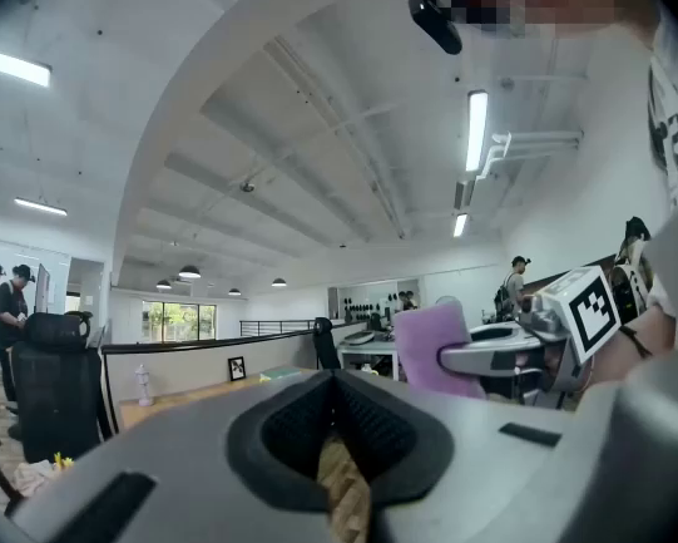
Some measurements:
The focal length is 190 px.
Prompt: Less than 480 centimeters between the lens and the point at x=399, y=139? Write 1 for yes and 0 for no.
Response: 1

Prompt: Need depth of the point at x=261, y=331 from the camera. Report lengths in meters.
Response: Around 5.297 meters.

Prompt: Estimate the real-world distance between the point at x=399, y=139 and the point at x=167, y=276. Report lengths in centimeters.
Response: That's roughly 722.2 centimeters.

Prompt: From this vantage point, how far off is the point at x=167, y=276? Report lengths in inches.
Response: Approximately 190.6 inches.

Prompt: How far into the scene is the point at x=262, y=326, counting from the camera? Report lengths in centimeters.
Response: It's roughly 535.8 centimeters from the lens.

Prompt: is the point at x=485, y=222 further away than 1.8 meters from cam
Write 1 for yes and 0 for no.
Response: 1

